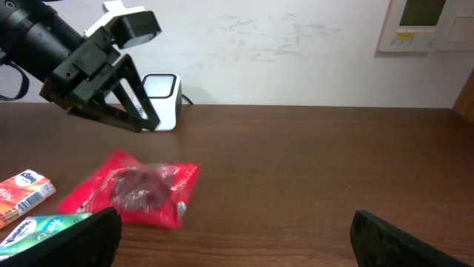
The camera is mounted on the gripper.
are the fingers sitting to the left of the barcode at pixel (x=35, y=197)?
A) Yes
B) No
B
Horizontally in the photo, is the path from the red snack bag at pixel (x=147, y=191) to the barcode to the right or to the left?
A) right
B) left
B
